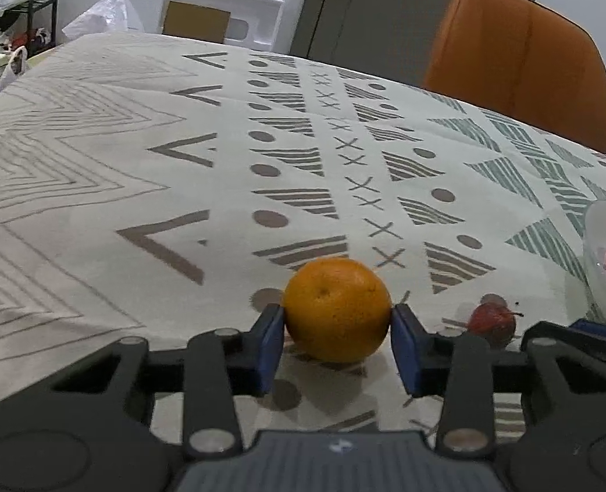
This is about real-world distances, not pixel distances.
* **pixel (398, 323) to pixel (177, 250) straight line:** 11 cm.
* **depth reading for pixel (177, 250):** 19 cm.
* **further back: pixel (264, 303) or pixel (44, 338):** Pixel (264, 303).
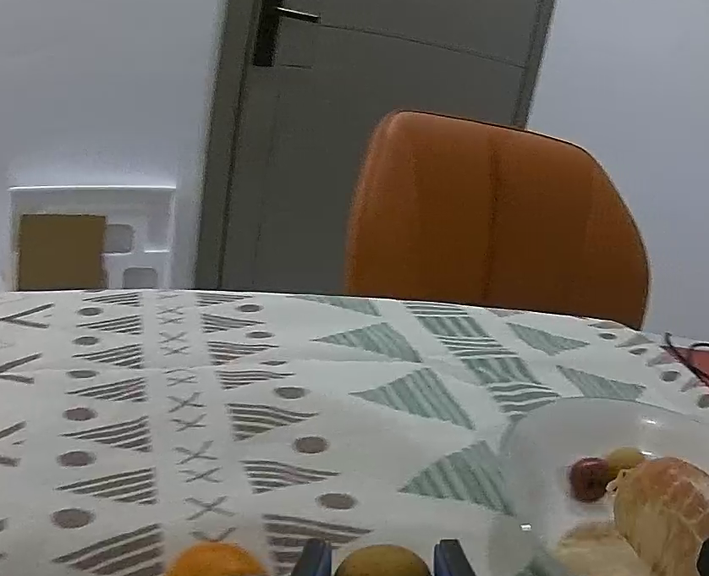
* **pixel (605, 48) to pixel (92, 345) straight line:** 144 cm.
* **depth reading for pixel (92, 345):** 40 cm.
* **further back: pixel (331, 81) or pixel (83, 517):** Pixel (331, 81).
